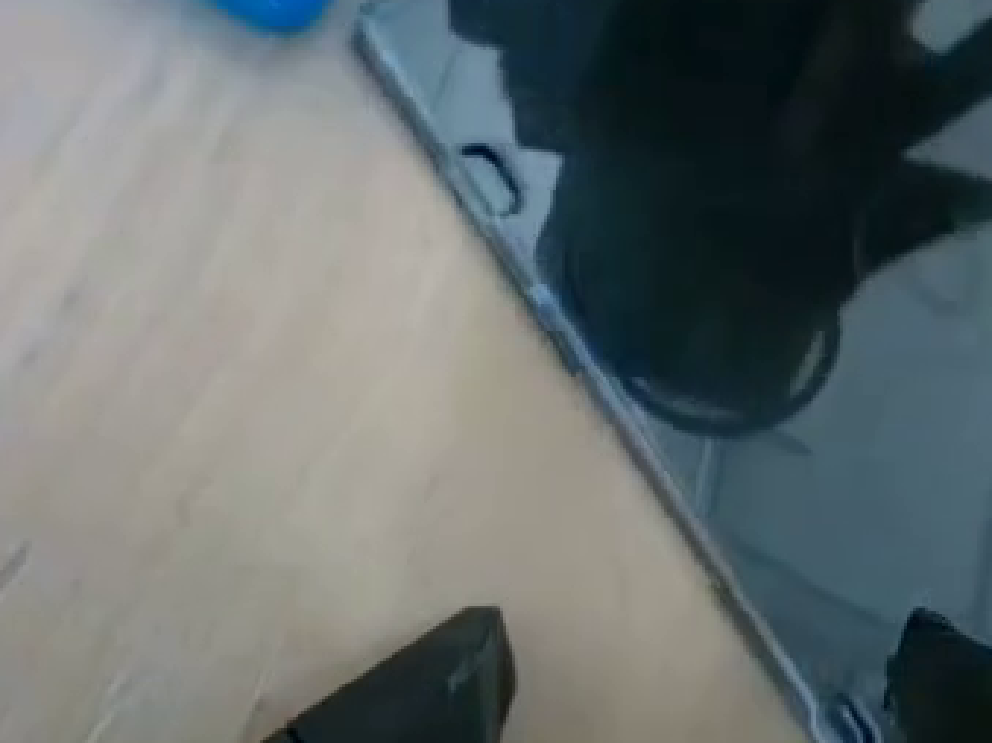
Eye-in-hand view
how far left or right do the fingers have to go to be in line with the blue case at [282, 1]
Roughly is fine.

Laterally, the blue case at [282, 1] lies away from the gripper tips by 0.04 meters to the left.

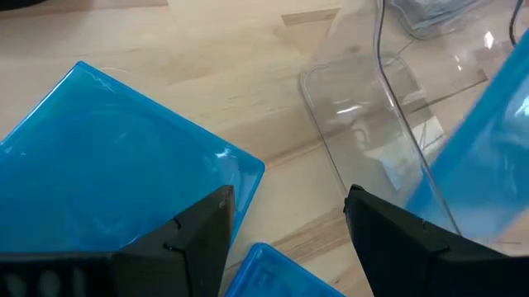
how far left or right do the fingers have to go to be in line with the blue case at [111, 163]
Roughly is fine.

Laterally, the blue case at [111, 163] lies away from the gripper tips by 0.10 meters to the left.

